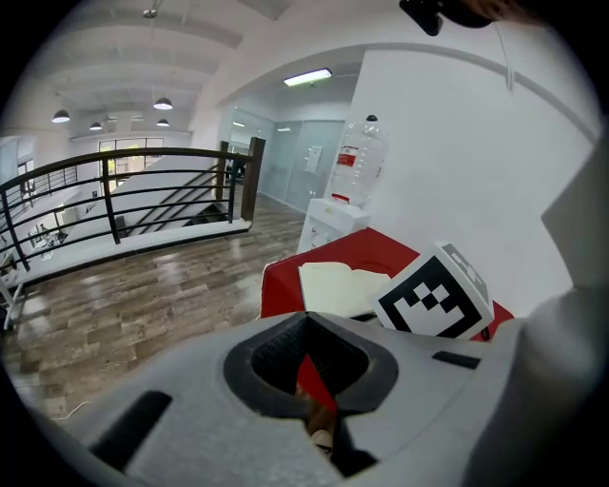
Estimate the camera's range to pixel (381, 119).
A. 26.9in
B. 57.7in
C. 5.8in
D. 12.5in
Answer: A
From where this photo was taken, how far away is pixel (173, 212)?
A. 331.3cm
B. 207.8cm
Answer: B
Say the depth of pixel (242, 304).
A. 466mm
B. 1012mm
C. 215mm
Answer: B
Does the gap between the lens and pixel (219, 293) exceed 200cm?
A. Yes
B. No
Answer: B
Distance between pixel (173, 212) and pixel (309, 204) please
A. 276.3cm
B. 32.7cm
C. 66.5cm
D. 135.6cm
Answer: A
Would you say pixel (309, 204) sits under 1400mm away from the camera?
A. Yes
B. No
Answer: A
